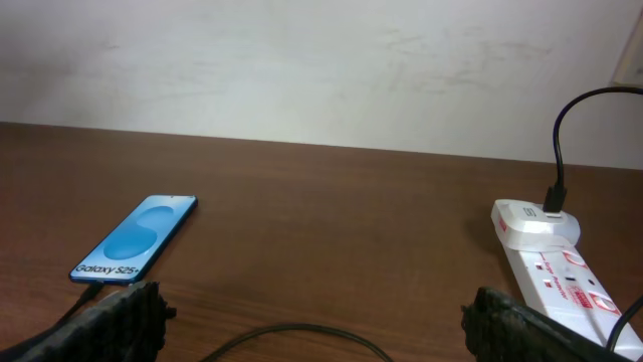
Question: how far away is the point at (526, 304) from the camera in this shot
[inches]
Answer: Roughly 12.0 in from the viewpoint.

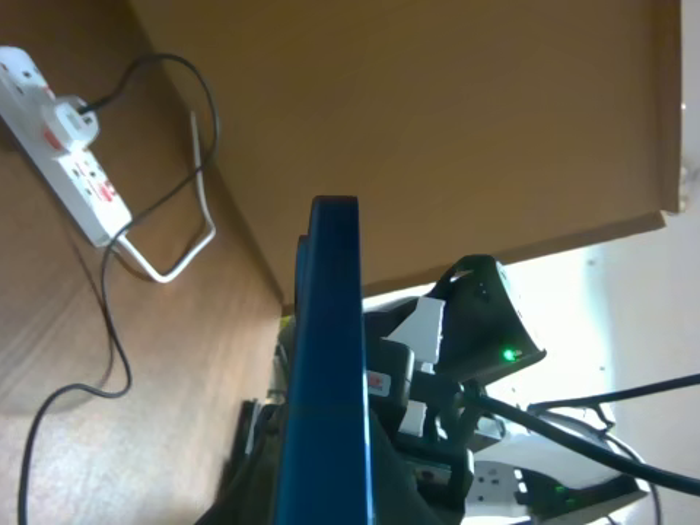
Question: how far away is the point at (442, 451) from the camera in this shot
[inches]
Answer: Roughly 8.3 in from the viewpoint.

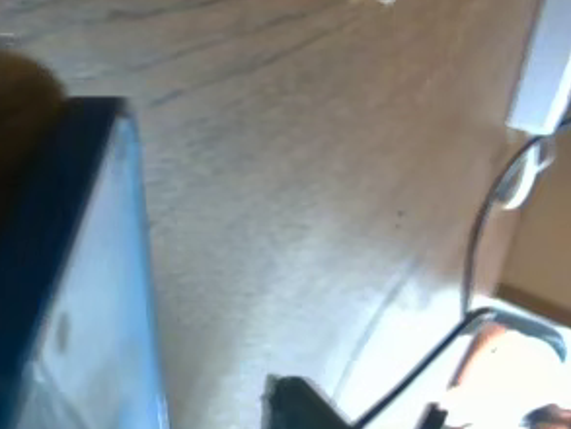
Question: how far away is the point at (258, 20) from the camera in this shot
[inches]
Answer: Roughly 4.8 in from the viewpoint.

